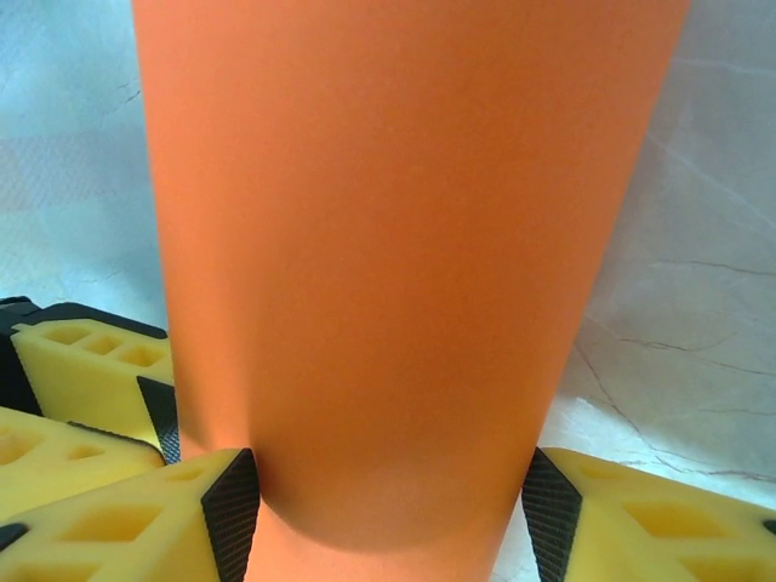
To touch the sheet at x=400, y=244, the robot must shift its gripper 0.1 centimeters right, 5.0 centimeters up and 0.9 centimeters back.
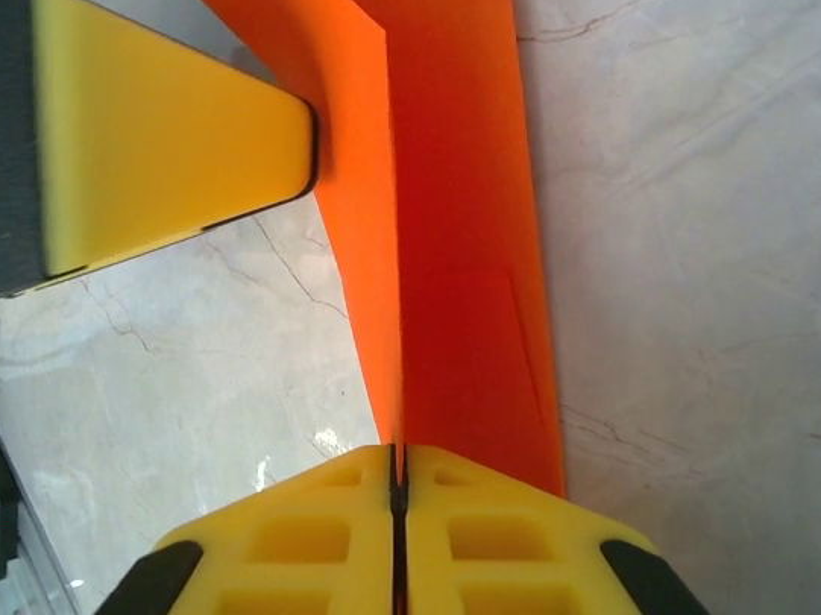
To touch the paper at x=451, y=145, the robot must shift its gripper 0.8 centimeters right, 4.7 centimeters up and 2.1 centimeters forward.
